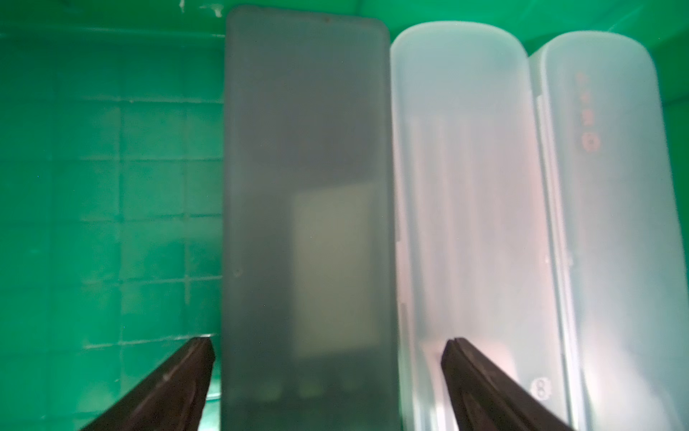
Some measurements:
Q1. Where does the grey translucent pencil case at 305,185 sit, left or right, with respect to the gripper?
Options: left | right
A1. left

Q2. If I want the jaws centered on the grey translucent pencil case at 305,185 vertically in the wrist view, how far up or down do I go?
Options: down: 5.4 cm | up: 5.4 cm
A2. up: 5.4 cm

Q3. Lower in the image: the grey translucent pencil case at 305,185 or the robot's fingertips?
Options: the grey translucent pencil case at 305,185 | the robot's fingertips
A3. the robot's fingertips

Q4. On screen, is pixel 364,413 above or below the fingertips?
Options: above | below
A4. below

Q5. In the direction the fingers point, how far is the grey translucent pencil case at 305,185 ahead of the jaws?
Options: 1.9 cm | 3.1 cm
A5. 3.1 cm

